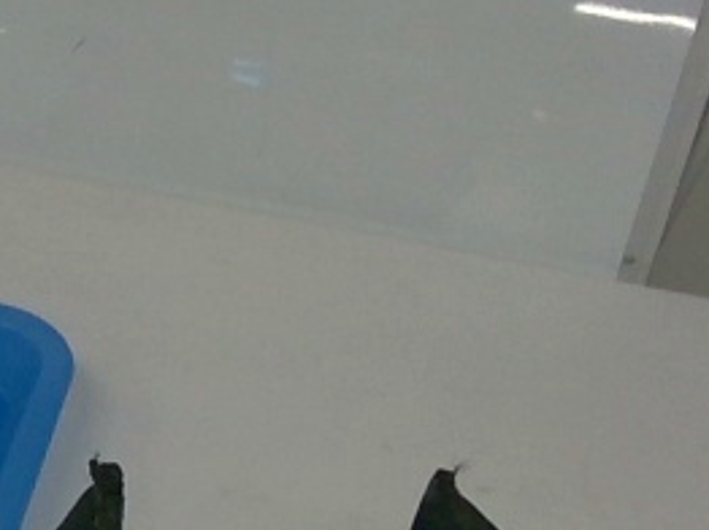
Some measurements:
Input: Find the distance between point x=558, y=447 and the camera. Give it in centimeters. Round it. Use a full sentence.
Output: The distance between the lens and point x=558, y=447 is 55cm.
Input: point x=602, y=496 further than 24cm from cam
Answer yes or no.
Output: Yes.
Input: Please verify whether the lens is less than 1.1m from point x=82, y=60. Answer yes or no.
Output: Yes.
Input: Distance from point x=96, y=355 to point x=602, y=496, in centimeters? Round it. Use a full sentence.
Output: The actual distance between point x=602, y=496 and point x=96, y=355 is close to 24cm.
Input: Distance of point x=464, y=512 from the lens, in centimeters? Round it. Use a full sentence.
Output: From the viewpoint of this photo, point x=464, y=512 is 9cm away.
